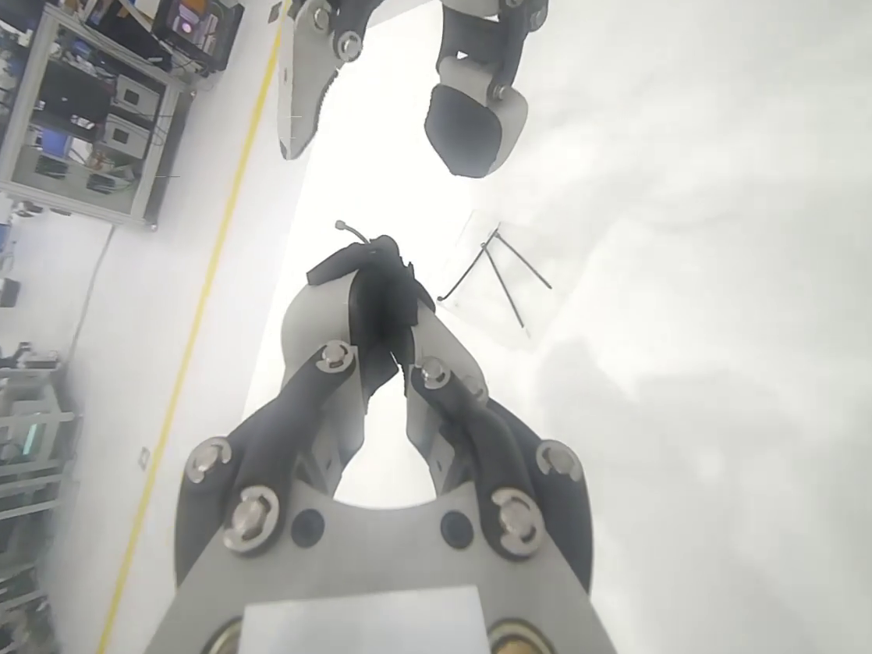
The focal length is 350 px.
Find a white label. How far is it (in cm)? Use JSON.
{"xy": [409, 643], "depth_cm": 4.7}
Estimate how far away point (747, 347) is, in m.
0.22
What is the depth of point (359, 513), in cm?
6.2
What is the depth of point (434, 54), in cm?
42.9
